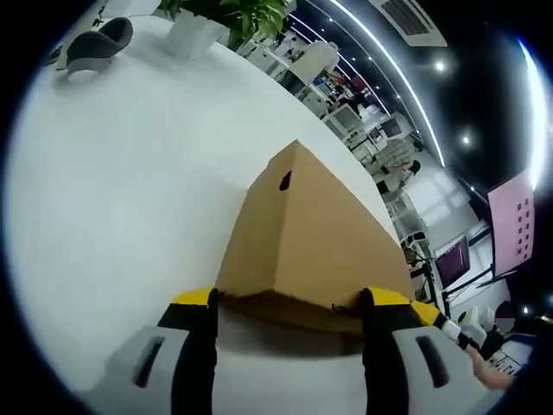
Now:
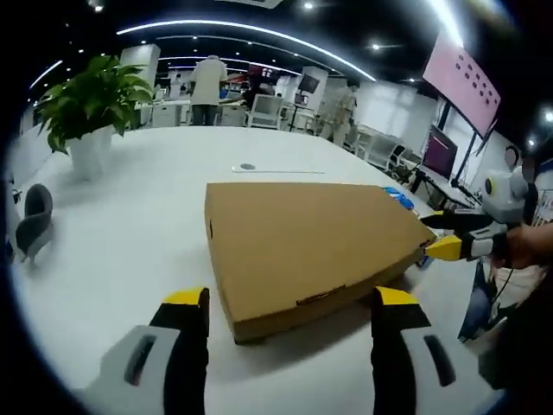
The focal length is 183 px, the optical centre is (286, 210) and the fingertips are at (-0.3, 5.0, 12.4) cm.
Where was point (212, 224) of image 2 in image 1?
[290, 178]
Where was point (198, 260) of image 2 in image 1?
[229, 196]
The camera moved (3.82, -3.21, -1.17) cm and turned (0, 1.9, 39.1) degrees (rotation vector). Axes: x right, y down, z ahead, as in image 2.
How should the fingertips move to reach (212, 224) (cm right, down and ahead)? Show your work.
In image 1: (290, 178)
Lens distortion: too large to triangulate
Estimated depth ≈ 13.5 cm
Right of the camera ≈ -5.8 cm
Down from the camera ≈ 1.1 cm
Offset = (right, down, depth) − fingertips = (-5.8, 1.1, 13.5) − (-0.3, 5.0, 12.4) = (-5.5, -3.9, 1.1) cm
Would closing now pinch that exact spot? no
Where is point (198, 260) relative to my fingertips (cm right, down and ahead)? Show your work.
In image 1: (229, 196)
Lens distortion: too large to triangulate
Estimated depth ≈ 20.8 cm
Right of the camera ≈ -11.3 cm
Down from the camera ≈ 6.4 cm
Offset = (right, down, depth) − fingertips = (-11.3, 6.4, 20.8) − (-0.3, 5.0, 12.4) = (-11.0, 1.4, 8.4) cm
Would closing now pinch that exact spot? no
